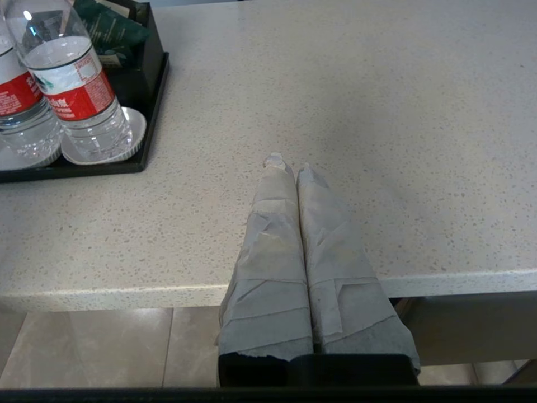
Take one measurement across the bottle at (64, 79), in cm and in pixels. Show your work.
Real size: about 5.8 cm
Edge pixels: (42, 90), (100, 64)
Size in the image = sqrt((100 - 42)^2 + (90 - 64)^2) = 64 px
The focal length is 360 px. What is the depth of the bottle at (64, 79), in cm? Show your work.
Depth = focal length * real size / size in the image = 360 * 5.8 / 64 = 32.6 cm
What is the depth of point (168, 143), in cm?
38.3
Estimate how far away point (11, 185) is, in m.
0.354
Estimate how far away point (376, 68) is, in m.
0.458
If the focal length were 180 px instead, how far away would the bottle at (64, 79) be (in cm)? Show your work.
Depth = focal length * real size / size in the image = 180 * 5.8 / 64 = 16.3 cm
